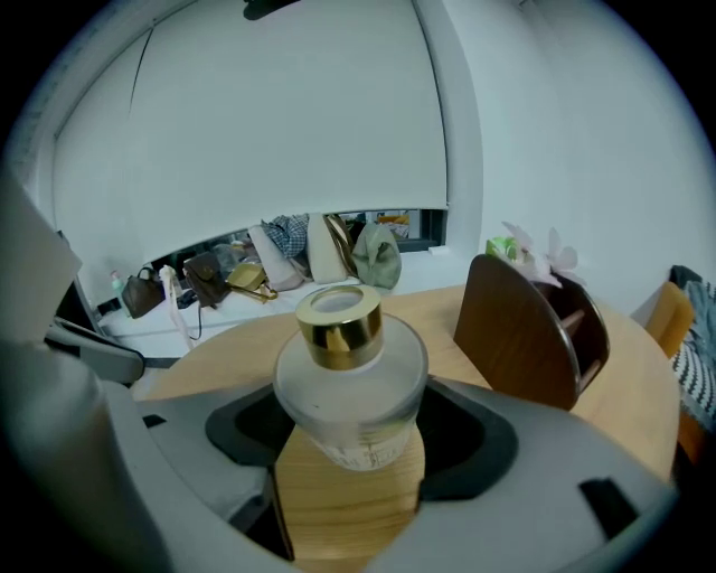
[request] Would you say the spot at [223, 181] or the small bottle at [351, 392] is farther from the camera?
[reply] spot at [223, 181]
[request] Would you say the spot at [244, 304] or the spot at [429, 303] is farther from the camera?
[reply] spot at [244, 304]
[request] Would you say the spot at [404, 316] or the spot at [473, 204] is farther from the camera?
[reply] spot at [473, 204]
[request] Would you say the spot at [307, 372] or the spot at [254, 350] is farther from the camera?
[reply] spot at [254, 350]
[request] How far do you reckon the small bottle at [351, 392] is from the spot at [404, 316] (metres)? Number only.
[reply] 0.233
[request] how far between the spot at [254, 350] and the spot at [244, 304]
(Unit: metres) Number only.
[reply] 0.444
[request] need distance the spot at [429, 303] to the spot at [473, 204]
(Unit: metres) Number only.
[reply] 0.624
